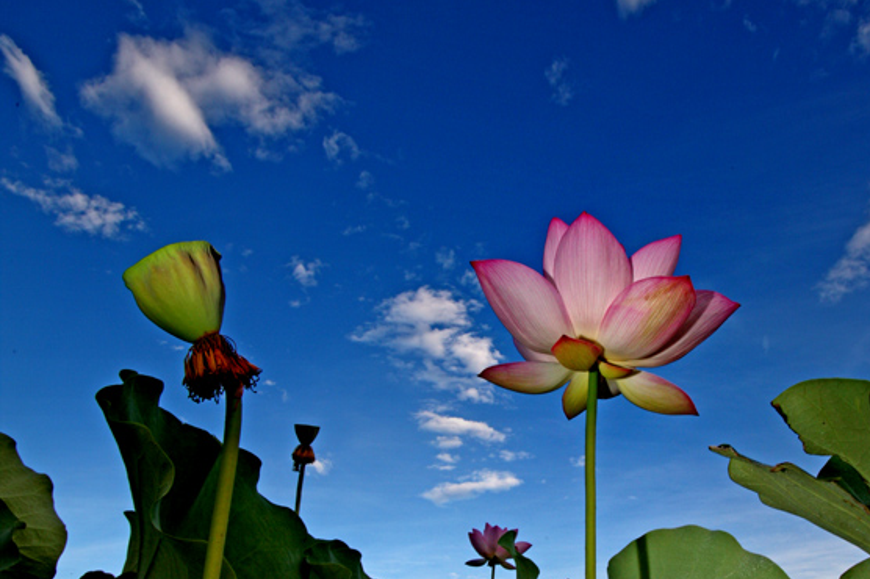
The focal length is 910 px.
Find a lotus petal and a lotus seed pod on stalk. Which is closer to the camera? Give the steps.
Lotus petal: at (524, 302), depth ≈ 79.2 cm
Lotus seed pod on stalk: at (191, 313), depth ≈ 54.8 cm
Comparison: 54.8 < 79.2
Answer: lotus seed pod on stalk
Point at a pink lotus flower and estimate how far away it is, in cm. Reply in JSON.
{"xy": [600, 318], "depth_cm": 80.2}
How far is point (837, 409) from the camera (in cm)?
67.6
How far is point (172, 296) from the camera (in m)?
0.54
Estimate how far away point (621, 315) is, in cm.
77.2
